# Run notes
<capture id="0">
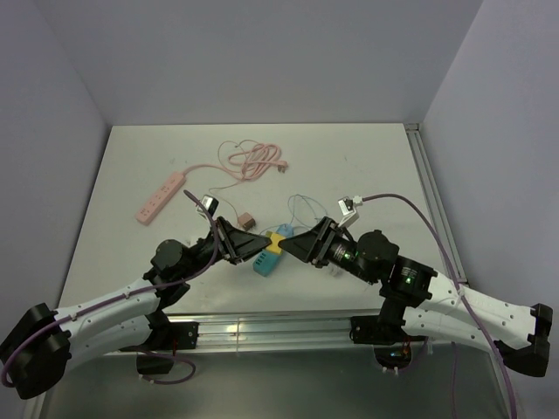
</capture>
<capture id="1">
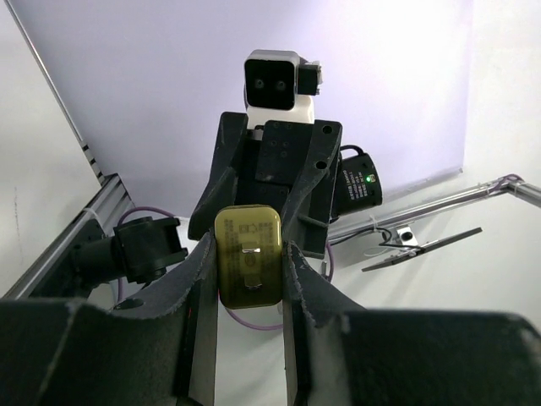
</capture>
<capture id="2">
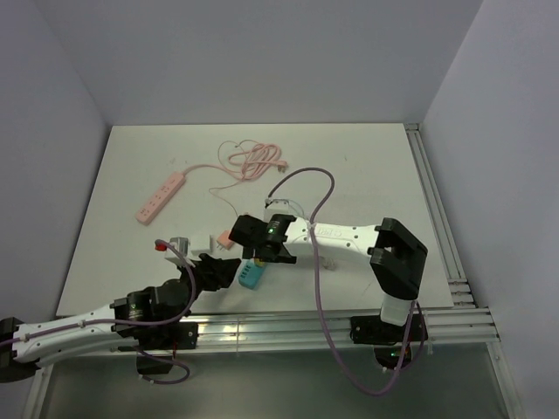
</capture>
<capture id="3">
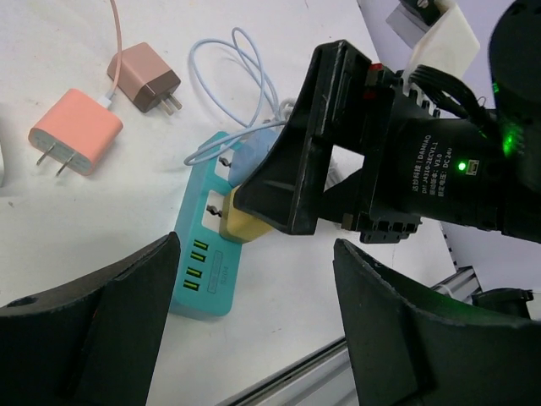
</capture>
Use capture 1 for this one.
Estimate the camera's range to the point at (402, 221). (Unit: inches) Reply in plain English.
The picture puts the point at (402, 221) at a depth of 31.3 inches.
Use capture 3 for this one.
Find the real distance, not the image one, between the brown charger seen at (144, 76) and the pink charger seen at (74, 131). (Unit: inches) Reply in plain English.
The brown charger seen at (144, 76) and the pink charger seen at (74, 131) sit about 3.2 inches from each other.
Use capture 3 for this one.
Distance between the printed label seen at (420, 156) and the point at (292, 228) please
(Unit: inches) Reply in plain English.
The estimated distance from the point at (292, 228) to the printed label seen at (420, 156) is 2.9 inches.
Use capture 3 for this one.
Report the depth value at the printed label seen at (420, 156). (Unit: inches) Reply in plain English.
From where the picture was taken, the printed label seen at (420, 156) is about 6.6 inches away.
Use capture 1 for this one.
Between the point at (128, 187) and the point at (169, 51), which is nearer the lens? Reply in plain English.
Measured from the camera, the closer of the point at (169, 51) and the point at (128, 187) is the point at (169, 51).
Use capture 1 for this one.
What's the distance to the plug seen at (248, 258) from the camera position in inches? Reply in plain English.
Seen from the camera, the plug seen at (248, 258) lies at a depth of 4.5 inches.
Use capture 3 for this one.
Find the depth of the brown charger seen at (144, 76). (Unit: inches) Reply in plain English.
From where the picture was taken, the brown charger seen at (144, 76) is about 10.5 inches away.
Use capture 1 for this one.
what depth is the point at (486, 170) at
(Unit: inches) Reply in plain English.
The scene depth at the point at (486, 170) is 32.9 inches.
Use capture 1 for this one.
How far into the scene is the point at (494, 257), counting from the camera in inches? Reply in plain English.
The camera sees the point at (494, 257) at a depth of 38.0 inches.
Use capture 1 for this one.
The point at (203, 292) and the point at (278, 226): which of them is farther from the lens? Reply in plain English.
Ranking the point at (203, 292) and the point at (278, 226) by depth, the farther comes out as the point at (278, 226).
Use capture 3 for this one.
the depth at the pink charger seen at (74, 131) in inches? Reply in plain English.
The estimated depth of the pink charger seen at (74, 131) from the camera is 8.5 inches.
